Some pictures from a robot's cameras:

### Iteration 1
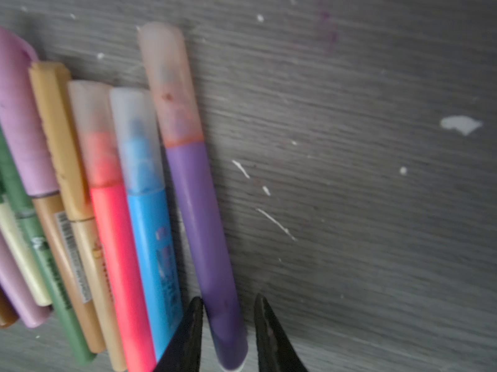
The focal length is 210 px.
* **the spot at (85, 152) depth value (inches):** 3
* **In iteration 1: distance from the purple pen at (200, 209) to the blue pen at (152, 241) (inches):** 1

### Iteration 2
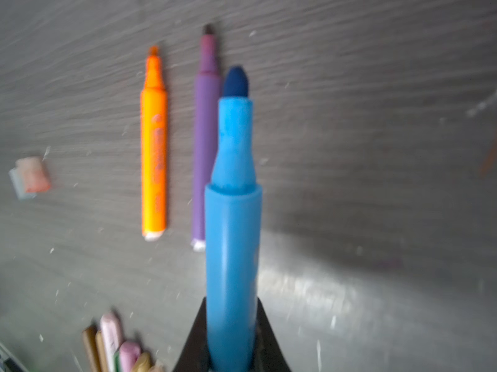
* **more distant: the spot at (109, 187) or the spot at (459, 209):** spot at (109, 187)
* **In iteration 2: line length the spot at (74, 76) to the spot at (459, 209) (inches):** 11
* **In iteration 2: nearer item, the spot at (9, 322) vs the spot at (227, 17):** spot at (227, 17)
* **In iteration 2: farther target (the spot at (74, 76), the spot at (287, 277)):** spot at (74, 76)
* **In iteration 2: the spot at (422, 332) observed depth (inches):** 4
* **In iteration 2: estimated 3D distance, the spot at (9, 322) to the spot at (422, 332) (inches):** 25
